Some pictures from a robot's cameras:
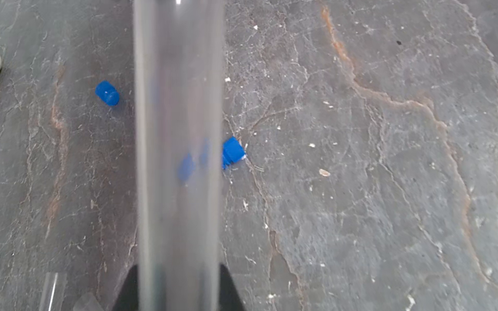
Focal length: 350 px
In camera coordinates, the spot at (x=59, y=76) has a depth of thirty-three centimetres.
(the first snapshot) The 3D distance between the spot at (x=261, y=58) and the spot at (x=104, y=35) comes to eighteen centimetres.
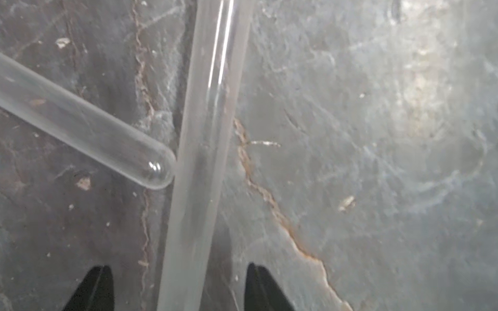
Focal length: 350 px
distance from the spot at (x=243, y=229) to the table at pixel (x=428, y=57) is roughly seven centimetres
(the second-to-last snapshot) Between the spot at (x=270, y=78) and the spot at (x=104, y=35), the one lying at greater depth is the spot at (x=104, y=35).
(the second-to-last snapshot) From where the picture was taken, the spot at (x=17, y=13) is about thirty-nine centimetres away.
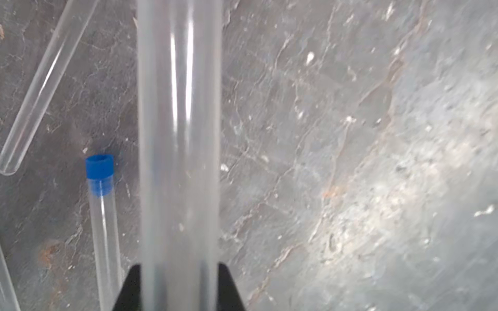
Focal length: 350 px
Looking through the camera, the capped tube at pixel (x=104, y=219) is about twenty-one centimetres away.
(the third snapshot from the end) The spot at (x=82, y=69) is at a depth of thirty-three centimetres.
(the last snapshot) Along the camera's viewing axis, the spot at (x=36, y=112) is twenty centimetres out.
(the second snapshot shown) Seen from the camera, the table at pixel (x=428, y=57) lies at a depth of eleven centimetres.
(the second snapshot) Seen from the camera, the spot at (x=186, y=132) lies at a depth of eleven centimetres.
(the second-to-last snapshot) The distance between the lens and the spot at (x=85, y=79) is eleven centimetres.
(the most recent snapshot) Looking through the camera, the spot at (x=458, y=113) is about eighteen centimetres away.
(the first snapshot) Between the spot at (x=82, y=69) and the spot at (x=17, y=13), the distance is eighteen centimetres.
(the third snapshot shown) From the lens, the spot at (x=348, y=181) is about twenty centimetres away.
